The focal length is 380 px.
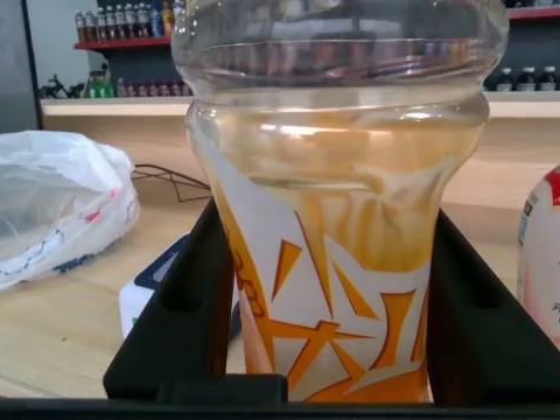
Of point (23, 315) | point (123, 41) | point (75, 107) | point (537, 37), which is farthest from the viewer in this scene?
point (123, 41)

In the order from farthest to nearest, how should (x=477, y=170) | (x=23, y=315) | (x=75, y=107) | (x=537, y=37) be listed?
1. (x=537, y=37)
2. (x=75, y=107)
3. (x=477, y=170)
4. (x=23, y=315)

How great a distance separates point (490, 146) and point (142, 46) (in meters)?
2.251

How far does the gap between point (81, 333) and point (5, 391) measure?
7.2 cm

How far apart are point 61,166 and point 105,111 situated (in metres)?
0.141

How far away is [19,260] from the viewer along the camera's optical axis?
1.527 feet

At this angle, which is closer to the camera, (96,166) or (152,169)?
(96,166)

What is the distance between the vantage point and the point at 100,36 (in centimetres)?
230.9

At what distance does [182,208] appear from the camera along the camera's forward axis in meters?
0.686

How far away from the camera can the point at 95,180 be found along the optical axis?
0.622 m

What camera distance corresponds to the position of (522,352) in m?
0.068

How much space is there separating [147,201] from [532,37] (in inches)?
70.59

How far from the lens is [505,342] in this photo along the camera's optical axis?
7.0 centimetres

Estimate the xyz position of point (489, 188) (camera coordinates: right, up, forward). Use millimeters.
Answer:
(325, 33, 584)

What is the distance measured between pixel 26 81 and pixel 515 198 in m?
0.886

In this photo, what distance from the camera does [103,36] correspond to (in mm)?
2307

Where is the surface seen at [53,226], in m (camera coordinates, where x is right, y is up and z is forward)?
(-0.373, -0.028, 0.633)

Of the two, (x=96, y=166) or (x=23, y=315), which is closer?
(x=23, y=315)

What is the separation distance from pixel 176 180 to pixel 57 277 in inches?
13.92

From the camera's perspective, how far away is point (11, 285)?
44.0cm

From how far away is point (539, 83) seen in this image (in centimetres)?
162.1

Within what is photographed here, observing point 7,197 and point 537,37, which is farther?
point 537,37

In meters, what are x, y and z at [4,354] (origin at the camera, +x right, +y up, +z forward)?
(-0.261, -0.137, 0.366)
